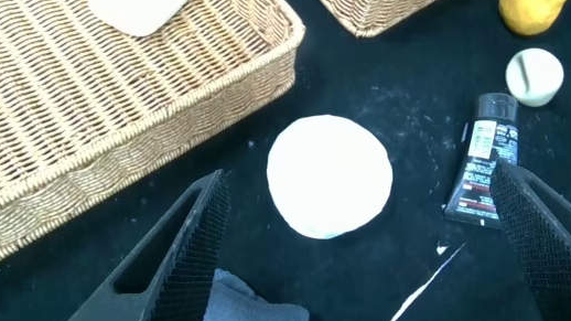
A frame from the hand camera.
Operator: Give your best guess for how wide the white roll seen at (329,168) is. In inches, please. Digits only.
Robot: 4.1
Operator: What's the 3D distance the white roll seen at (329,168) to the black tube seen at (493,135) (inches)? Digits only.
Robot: 6.5
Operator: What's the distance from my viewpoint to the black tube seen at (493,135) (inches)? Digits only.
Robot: 13.3
